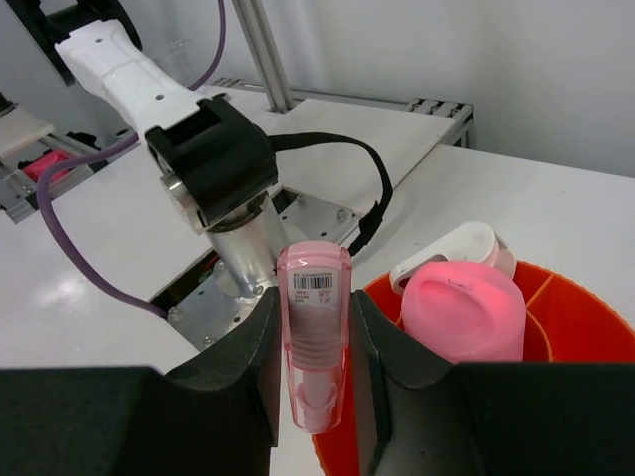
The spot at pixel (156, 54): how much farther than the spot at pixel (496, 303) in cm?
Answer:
Just about 89.2 centimeters.
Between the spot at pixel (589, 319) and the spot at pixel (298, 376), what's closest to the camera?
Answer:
I'd say the spot at pixel (298, 376).
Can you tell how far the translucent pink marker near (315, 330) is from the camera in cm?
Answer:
I'd say 13.8 centimeters.
